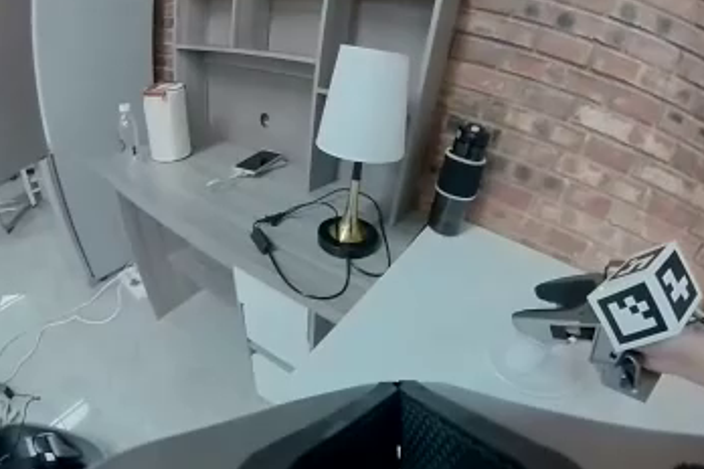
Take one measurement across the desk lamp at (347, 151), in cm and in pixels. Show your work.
Actual size ~ 12.8 cm
Opposite edges: (321, 148), (397, 159)
Size in the image = sqrt((397 - 321)**2 + (159 - 148)**2) = 77 px
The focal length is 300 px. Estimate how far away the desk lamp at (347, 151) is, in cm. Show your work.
Depth = focal length * actual size / size in the image = 300 * 12.8 / 77 = 49.9 cm
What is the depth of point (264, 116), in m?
0.930
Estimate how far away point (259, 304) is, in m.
0.627
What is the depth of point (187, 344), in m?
1.059
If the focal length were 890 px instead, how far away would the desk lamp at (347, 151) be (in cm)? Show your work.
Depth = focal length * actual size / size in the image = 890 * 12.8 / 77 = 147.9 cm
